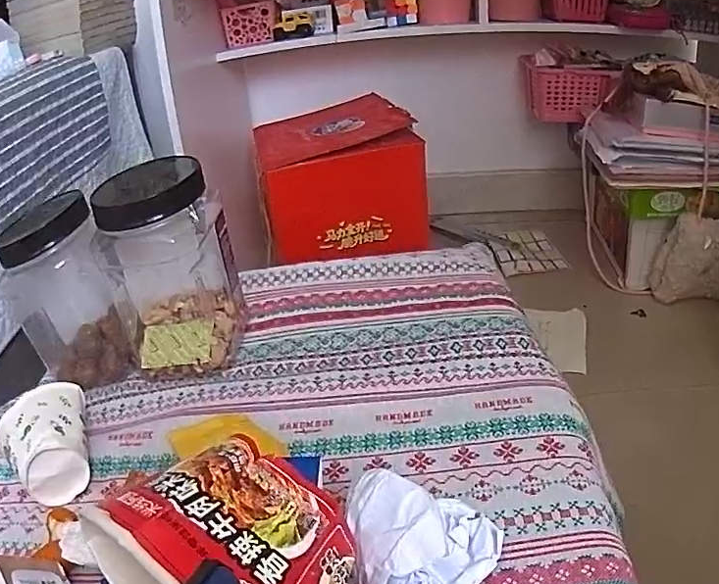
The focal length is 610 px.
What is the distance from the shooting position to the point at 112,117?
104.4 cm

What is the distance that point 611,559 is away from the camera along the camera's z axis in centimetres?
29.1

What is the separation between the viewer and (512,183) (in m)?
1.313

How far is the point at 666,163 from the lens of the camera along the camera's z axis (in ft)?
2.776

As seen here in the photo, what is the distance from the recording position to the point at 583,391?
2.617 feet

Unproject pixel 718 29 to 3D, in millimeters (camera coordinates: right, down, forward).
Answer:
(633, -534, 926)

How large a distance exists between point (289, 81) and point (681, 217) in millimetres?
824

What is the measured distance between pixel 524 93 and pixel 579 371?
671 millimetres

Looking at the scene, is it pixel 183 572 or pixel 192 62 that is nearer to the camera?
pixel 183 572

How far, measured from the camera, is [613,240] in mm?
1044

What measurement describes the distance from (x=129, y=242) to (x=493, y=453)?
30.5 cm

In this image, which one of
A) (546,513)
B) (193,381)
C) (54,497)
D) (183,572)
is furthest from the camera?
(193,381)

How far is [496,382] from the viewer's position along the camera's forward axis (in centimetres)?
43.8

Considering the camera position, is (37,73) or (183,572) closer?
(183,572)

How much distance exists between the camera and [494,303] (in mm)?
532

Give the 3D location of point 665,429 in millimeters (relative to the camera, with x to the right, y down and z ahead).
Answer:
(400, 175, 707)

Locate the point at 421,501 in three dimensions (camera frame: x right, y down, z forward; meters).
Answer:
(0.028, 0.098, 0.273)

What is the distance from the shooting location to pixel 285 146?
1019 mm

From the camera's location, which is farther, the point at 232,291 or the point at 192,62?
the point at 192,62

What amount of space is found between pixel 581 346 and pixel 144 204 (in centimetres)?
69.9

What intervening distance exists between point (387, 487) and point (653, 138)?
2.593ft

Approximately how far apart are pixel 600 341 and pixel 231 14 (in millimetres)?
888

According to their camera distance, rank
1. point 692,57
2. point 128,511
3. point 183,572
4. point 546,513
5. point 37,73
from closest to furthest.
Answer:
point 183,572, point 128,511, point 546,513, point 37,73, point 692,57
